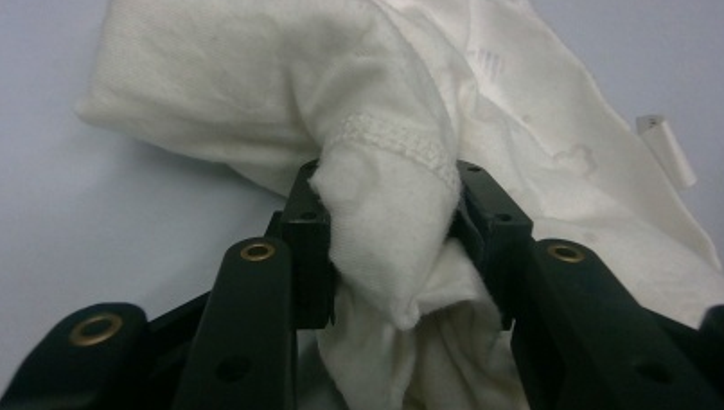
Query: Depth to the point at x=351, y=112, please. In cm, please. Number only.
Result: 8.9
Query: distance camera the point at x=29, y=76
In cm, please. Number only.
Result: 10.7
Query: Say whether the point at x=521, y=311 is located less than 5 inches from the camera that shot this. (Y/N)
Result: Y
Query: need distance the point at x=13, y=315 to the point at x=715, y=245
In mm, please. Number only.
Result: 215
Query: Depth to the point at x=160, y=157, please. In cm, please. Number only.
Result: 10.3
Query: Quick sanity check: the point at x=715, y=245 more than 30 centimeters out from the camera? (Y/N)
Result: N
